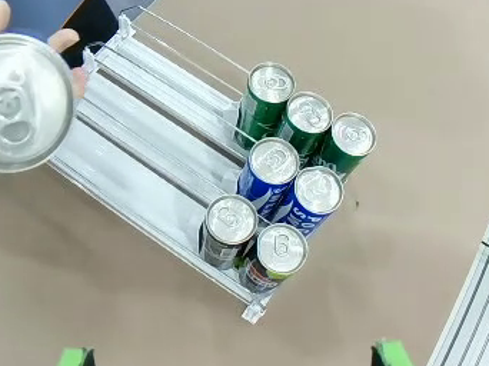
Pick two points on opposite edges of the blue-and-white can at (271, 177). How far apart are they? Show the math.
Physical size ≈ 4.7 cm
Endpoints: (246, 163), (287, 187)
Size in the image = √((287 - 246)² + (187 - 163)²) = 48 px
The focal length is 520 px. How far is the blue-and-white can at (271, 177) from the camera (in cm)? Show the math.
Depth = focal length × physical size / size in the image = 520 × 4.7 / 48 = 50.9 cm
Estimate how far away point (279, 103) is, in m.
0.54
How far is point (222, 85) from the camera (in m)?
0.70
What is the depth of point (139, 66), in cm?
68.3
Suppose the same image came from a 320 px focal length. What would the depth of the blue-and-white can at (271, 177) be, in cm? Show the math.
Depth = focal length × physical size / size in the image = 320 × 4.7 / 48 = 31.3 cm
